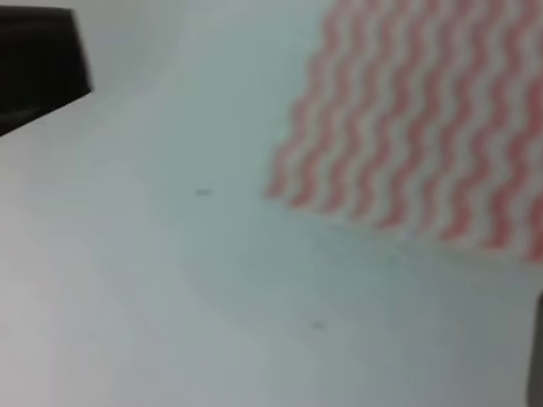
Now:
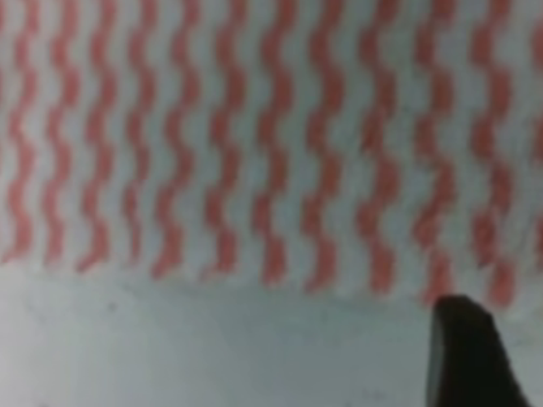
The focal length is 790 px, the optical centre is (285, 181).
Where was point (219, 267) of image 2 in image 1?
[493, 243]
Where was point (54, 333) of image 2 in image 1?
[343, 268]
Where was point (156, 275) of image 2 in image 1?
[443, 240]
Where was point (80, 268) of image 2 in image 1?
[379, 226]
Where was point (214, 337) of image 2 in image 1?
[476, 293]
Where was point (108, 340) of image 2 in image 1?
[387, 280]
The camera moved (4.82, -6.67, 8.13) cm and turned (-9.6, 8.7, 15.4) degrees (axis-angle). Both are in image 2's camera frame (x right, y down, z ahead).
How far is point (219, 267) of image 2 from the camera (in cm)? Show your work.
Same point in image 1: (493, 243)
Lens distortion: small
Without the rotation = (493, 243) rotated by (9.6, -8.7, -15.4) degrees = (362, 71)
Disparity in y = 71 − 267 = -196 px
Pixels from centre = 71 − 181 = -110 px
Depth = (focal length × move down − pixels from centre × move ahead) / disparity = (790 × (-6.67) − (-110) × 8.13) / (-196) = (-5269.3 − (-894.3)) / (-196) = -4375 / (-196) = 22.3 cm
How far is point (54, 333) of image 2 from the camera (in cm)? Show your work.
Same point in image 1: (343, 268)
Lens distortion: small
Without the rotation = (343, 268) rotated by (9.6, -8.7, -15.4) degrees = (227, 134)
Disparity in y = 134 − 333 = -199 px
Pixels from centre = 134 − 181 = -47 px
Depth = (focal length × move down − pixels from centre × move ahead) / disparity = (790 × (-6.67) − (-47) × 8.13) / (-199) = (-5269.3 − (-382.11)) / (-199) = -4887.19 / (-199) = 24.6 cm
